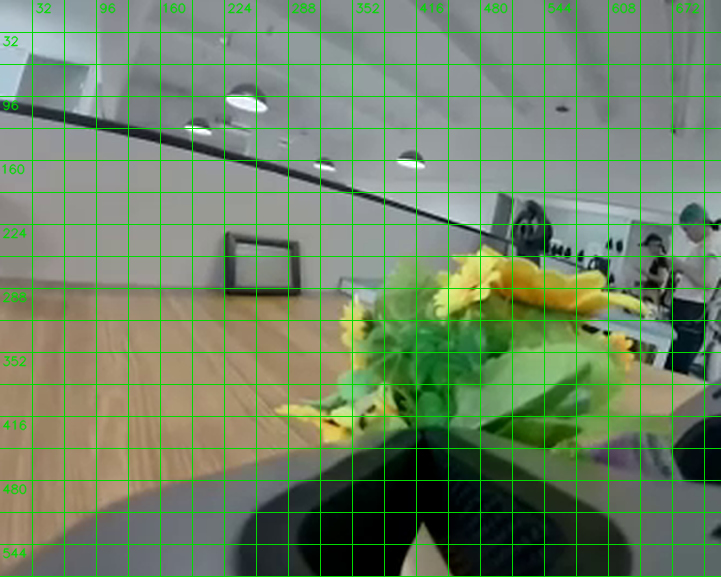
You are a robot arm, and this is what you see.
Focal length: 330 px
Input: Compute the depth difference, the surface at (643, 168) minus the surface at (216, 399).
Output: about 344.5 centimetres
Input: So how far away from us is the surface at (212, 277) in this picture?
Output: about 60.0 centimetres
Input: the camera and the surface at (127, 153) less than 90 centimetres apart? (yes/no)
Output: yes
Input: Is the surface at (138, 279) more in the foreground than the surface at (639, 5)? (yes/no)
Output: yes
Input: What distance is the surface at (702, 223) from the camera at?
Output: about 143.5 centimetres
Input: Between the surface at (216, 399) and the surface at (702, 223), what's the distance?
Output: about 267.5 centimetres
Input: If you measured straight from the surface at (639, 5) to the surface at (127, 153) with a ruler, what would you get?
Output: about 406.6 centimetres
